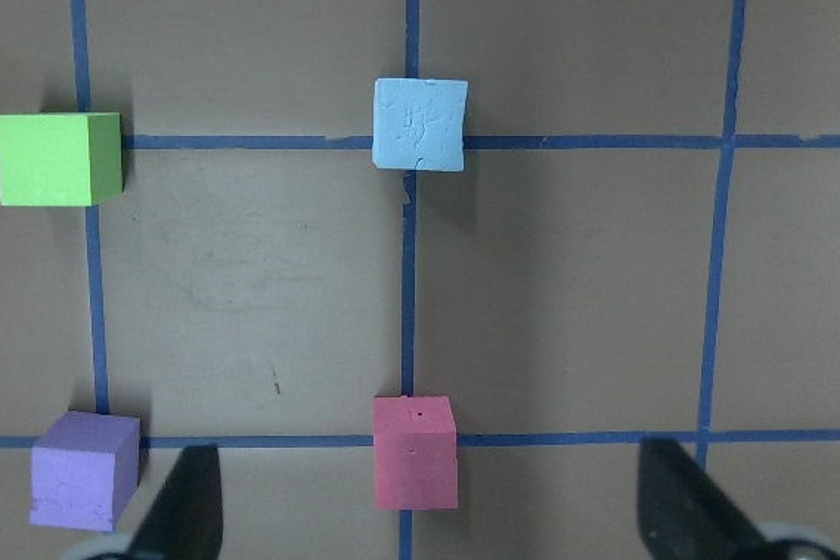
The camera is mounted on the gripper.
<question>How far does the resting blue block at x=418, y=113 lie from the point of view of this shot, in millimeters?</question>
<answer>Roughly 451 millimeters from the viewpoint.</answer>
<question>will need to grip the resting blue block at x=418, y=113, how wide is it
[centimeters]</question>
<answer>About 5.8 centimeters, judging by the image.</answer>
